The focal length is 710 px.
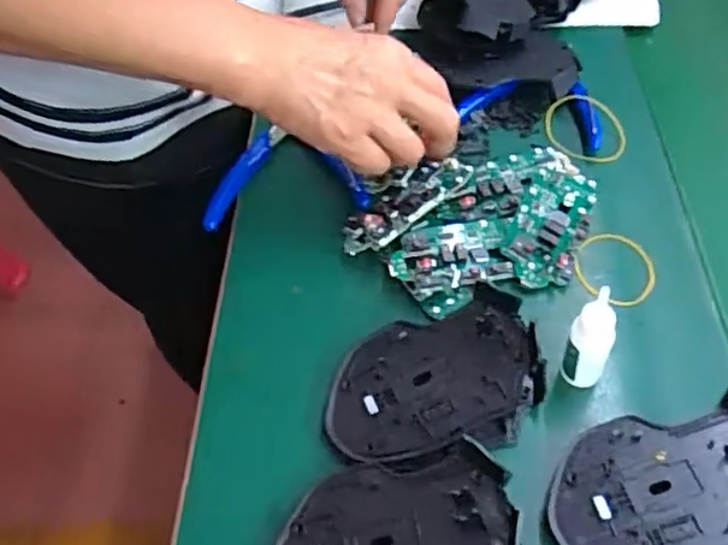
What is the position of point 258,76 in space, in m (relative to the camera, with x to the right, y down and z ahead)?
(-0.056, -0.106, 0.387)

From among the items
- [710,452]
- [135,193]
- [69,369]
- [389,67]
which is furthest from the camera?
[69,369]

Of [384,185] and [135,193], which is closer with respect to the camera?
[384,185]

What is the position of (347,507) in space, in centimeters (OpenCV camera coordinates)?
(-0.7, 11.1, 34.5)

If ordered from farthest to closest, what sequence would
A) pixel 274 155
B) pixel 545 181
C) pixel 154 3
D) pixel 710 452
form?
pixel 274 155 → pixel 545 181 → pixel 154 3 → pixel 710 452

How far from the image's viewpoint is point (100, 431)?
4.098ft

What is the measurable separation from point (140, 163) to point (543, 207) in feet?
1.036

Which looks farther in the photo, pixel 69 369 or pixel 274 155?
pixel 69 369

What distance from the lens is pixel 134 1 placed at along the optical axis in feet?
1.189

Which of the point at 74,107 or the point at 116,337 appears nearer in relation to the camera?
the point at 74,107

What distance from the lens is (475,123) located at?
0.515m

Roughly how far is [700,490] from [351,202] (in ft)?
0.894

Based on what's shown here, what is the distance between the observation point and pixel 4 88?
0.473 m

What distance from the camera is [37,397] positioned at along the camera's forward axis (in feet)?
4.192

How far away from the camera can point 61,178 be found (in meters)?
0.594

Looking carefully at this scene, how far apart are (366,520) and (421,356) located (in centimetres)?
8.9

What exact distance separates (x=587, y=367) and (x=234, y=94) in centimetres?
24.2

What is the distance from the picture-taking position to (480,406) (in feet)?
1.181

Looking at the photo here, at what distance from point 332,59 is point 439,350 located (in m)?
0.174

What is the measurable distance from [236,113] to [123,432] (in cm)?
85.6

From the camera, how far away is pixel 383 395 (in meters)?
0.380

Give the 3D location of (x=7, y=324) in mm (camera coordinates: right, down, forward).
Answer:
(-639, 92, 1379)

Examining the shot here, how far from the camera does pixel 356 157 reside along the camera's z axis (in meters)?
0.421
